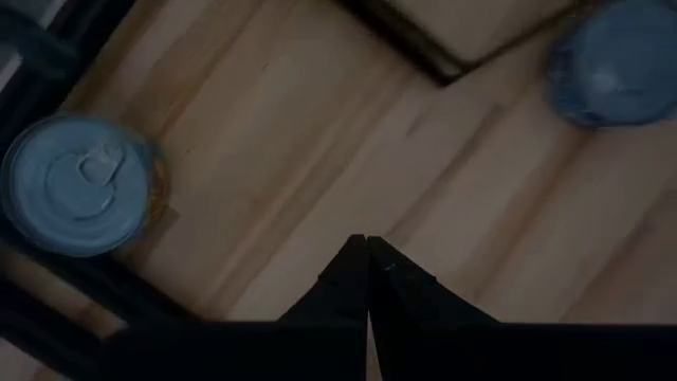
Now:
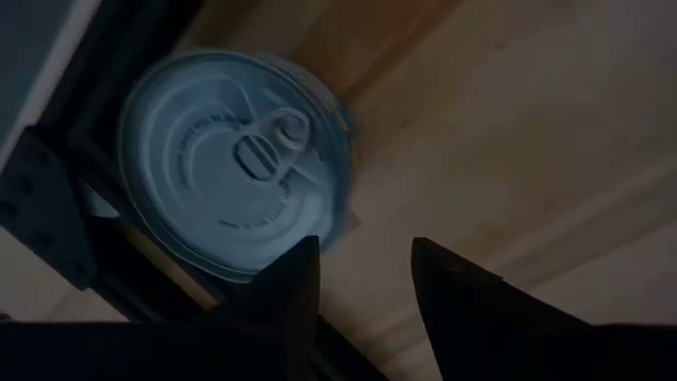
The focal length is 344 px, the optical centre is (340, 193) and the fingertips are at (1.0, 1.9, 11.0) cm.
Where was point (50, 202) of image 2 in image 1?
out of view
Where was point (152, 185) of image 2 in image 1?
[21, 193]
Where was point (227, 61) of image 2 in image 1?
[75, 122]
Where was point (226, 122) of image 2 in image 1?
[73, 153]
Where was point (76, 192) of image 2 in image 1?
out of view
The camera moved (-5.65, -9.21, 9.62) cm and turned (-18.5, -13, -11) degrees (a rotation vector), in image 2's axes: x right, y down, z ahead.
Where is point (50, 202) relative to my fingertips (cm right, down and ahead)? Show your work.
Same point in image 1: out of view, so can't triangulate
Estimated depth ≈ 15.6 cm
Right of the camera ≈ -13.4 cm
Down from the camera ≈ 0.4 cm
From the fingertips = (right, down, depth) - fingertips = (-13.4, 0.4, 15.6) - (1.0, 1.9, 11.0) = (-14.4, -1.5, 4.6) cm
Is that point where the fingertips would close? no
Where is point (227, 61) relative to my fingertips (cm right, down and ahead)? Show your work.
Same point in image 1: (75, 122)
Lens distortion: small
With the camera's turn undone = (75, 122) rotated by (18.5, 13, 11) degrees = (183, -32)
Shift in y = -32 - 61 = -93 px
Pixels from centre = -32 - 193 = -225 px
Depth = (focal length × move down - pixels from centre × move ahead) / shift = (344 × (-9.21) - (-225) × 9.62) / (-93) = (-3168.24 - (-2164.5)) / (-93) = -1003.74 / (-93) = 10.8 cm
Right of the camera = (x - centre x) × depth / focal length = (227 - 340) × 10.8 / 344 = -3.5 cm
Down from the camera = (y - centre y) × depth / focal length = (61 - 193) × 10.8 / 344 = -4.1 cm
From the fingertips = (right, down, depth) - fingertips = (-3.5, -4.1, 10.8) - (1.0, 1.9, 11.0) = (-4.5, -6.0, -0.2) cm
Is that point where the fingertips would close? no
